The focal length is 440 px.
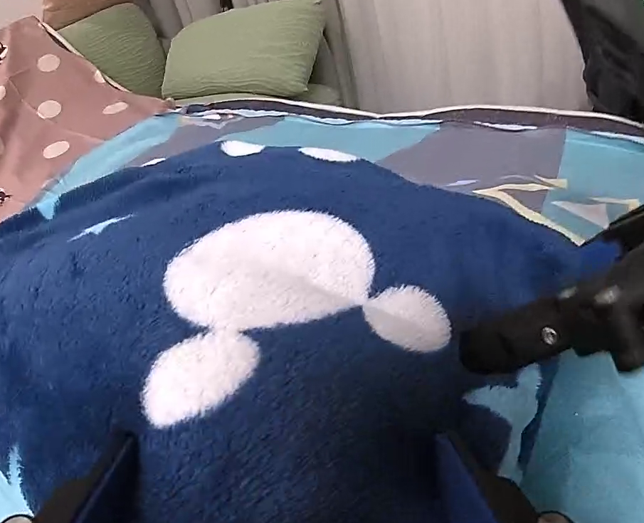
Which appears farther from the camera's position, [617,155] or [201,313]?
[617,155]

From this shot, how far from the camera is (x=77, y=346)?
0.124 metres

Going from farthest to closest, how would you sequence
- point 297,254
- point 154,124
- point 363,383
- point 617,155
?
point 154,124, point 617,155, point 297,254, point 363,383

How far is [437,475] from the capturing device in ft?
0.342

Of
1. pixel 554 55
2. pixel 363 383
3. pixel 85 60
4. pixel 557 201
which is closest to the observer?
pixel 363 383

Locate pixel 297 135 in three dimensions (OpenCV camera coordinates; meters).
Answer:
(-0.030, -0.167, 0.566)

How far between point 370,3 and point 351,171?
44.43 inches

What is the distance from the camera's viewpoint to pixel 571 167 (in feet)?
1.262

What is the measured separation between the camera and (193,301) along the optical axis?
13.2 centimetres

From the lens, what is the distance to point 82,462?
4.07 inches

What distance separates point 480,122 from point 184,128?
0.464 metres

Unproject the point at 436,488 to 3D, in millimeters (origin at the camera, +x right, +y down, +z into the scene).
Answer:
(32, 60, 105)

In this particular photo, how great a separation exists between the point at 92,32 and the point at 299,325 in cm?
145.4

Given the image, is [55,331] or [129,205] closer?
[55,331]

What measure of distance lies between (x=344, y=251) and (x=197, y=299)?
52mm

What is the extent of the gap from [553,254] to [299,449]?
0.127 meters

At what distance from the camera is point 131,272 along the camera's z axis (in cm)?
14.3

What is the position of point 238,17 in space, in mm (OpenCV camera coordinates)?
(-224, -711, 1115)

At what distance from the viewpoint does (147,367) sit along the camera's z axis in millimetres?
116

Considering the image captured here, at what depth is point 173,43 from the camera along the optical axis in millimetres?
1251

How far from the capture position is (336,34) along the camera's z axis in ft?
3.899

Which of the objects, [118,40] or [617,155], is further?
[118,40]

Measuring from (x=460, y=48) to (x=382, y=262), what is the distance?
3.715 ft
